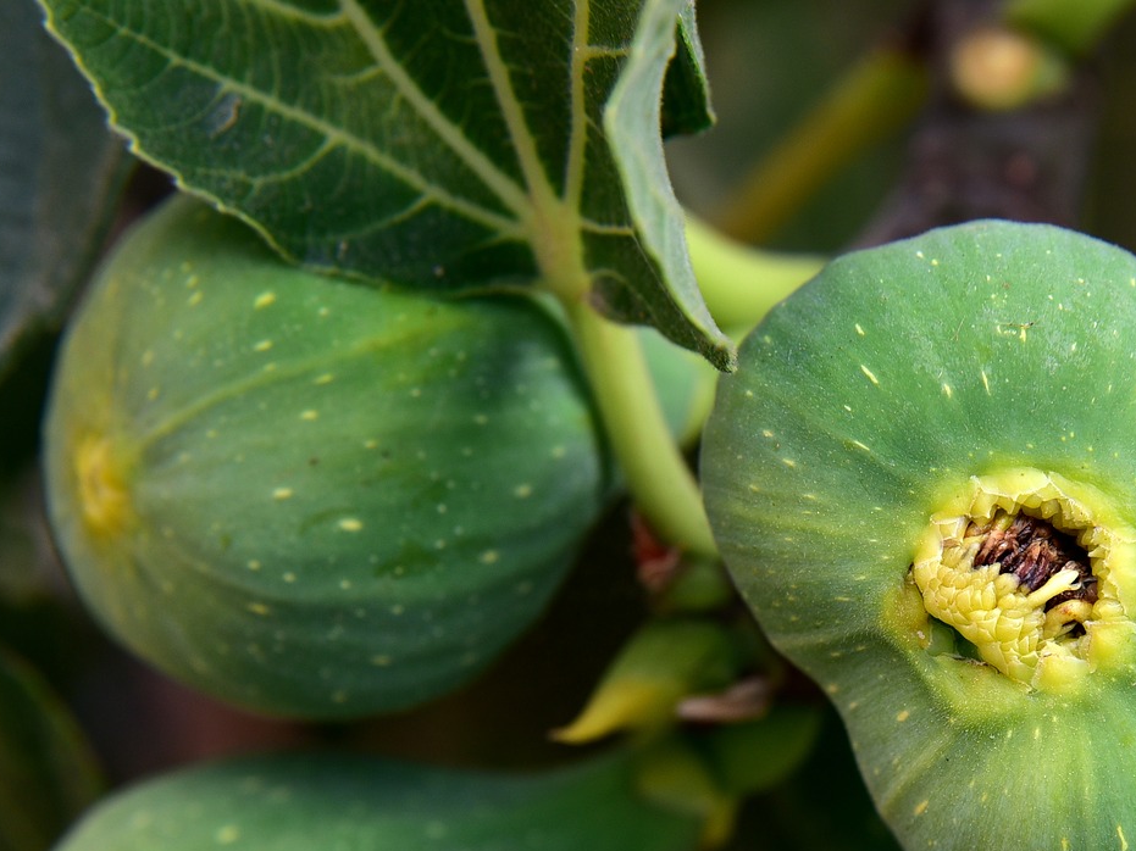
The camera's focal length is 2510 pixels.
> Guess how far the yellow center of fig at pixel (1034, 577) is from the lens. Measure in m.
0.157 m
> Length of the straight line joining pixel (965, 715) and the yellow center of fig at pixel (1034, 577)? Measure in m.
0.010 m
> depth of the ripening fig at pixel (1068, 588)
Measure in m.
0.157 m
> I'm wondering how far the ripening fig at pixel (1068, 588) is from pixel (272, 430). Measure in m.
0.059 m
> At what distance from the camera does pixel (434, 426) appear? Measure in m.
0.179 m
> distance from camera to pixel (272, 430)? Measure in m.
0.177 m
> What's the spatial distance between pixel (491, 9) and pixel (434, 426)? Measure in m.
0.030 m
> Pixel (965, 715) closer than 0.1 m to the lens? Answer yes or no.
no
